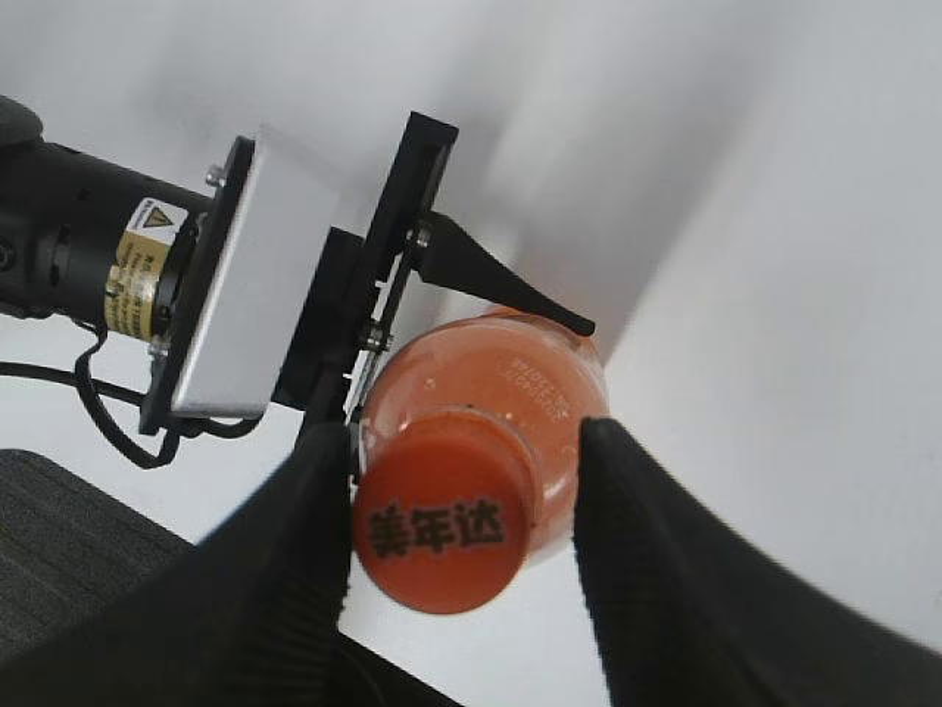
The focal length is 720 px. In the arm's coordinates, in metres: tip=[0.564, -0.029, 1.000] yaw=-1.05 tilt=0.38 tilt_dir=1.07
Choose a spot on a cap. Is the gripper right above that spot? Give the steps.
Cap: pixel (443, 532)
Spot straight below the gripper: (467, 477)
Gap right in the picture ≈ -0.003 m
Gap up in the picture ≈ -0.007 m
Picture right, in the arm's axes = (cos(yaw), sin(yaw)) = (cos(-1.05), sin(-1.05)) = (0.498, -0.867)
Picture up, in the arm's axes = (-sin(yaw), cos(yaw)) = (0.867, 0.498)
Move = gap right × picture right + gap up × picture up = -0.003 × (0.498, -0.867) + (-0.007) × (0.867, 0.498) = (-0.008, -0.001) m
Target = tip + move = (0.564, -0.029) + (-0.008, -0.001) = (0.556, -0.030) m
Distance to move = √((-0.008)² + (-0.001)²) = 0.008 m
Lined up (within 0.02 m)? 0.008 < 0.02, so yes
